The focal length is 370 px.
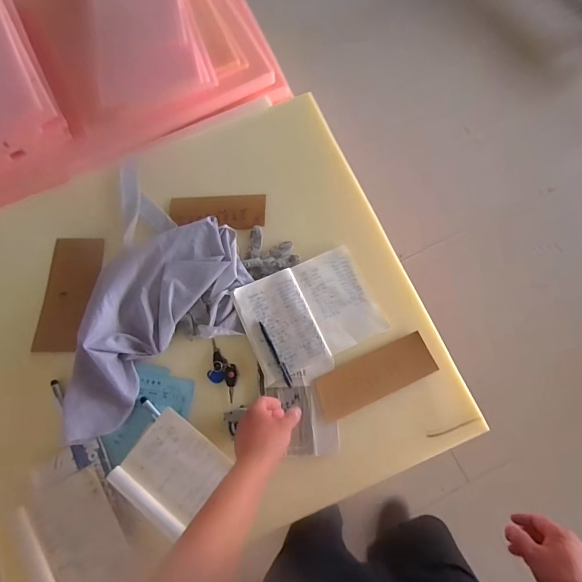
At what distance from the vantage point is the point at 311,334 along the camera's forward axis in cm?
72.5

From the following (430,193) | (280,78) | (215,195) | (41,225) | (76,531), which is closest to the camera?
(76,531)

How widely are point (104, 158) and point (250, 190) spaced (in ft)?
2.064

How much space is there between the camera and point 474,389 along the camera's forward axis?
1.461 m

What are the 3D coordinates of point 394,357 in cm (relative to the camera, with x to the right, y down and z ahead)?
(20.1, 12.8, 72.4)

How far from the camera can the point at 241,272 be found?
2.465ft

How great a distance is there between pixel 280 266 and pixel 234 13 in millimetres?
938

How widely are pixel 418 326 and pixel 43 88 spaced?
1173 millimetres

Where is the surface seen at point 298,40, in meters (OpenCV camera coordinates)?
(0.027, -0.920, 1.373)

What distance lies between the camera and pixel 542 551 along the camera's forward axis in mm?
474

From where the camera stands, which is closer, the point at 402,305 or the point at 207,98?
the point at 402,305

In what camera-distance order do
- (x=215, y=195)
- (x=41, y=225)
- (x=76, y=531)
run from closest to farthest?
(x=76, y=531) < (x=215, y=195) < (x=41, y=225)

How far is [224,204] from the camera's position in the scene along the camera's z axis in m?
0.813

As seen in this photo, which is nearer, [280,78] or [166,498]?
[166,498]

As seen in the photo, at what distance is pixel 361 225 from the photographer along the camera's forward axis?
30.99 inches

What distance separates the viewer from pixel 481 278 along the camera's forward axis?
1.471 meters

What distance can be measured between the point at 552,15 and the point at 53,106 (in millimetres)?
2233

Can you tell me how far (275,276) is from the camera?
0.751 m

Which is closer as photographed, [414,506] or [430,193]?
[414,506]

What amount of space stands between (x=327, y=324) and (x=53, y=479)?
0.561m

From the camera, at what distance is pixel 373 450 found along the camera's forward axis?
695mm

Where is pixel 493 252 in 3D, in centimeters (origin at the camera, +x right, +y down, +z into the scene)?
(77.1, -14.8, 142.2)

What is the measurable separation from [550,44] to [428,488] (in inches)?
84.34
